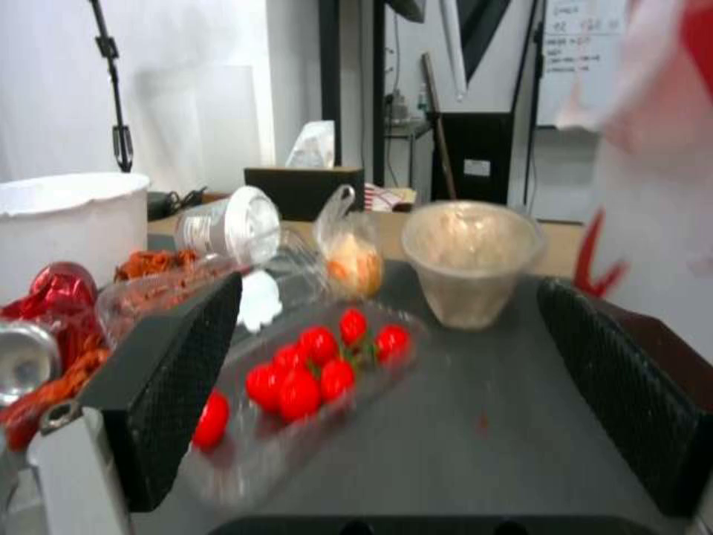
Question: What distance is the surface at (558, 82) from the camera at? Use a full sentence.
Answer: The distance from the camera to the surface at (558, 82) is 201.8 centimetres.

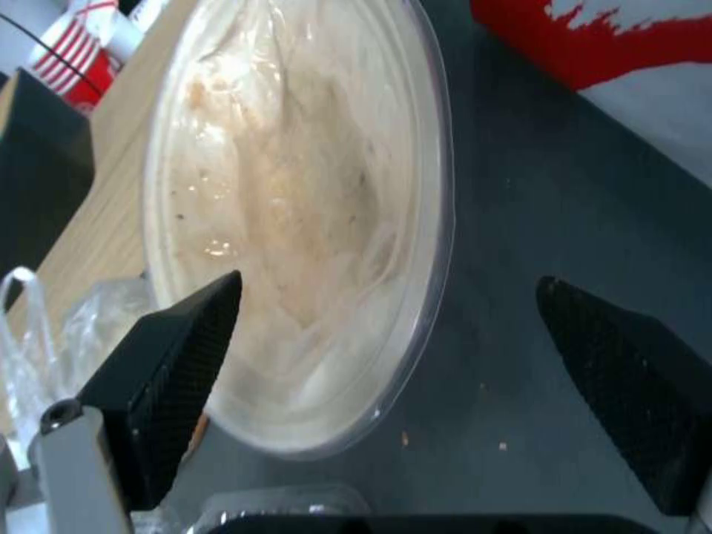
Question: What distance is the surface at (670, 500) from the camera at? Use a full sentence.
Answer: The distance from the camera to the surface at (670, 500) is 7.4 centimetres.

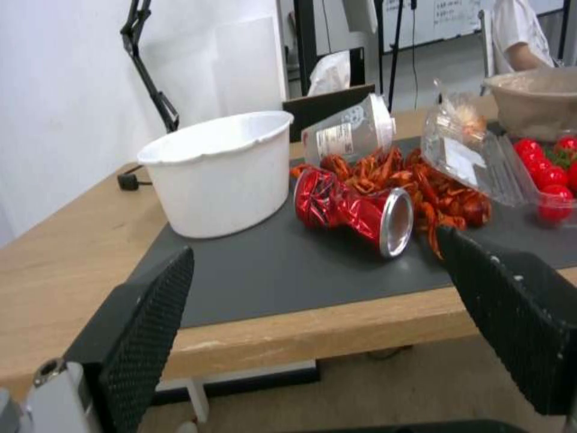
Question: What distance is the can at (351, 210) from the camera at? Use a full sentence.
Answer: The distance from the camera to the can at (351, 210) is 28.8 centimetres.

